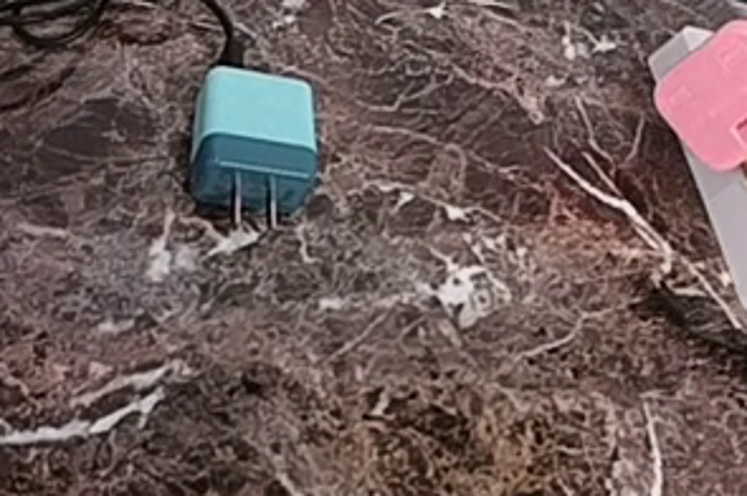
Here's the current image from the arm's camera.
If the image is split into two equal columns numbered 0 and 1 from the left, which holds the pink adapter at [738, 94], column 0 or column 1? Column 1
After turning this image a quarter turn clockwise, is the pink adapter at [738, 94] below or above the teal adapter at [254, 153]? Below
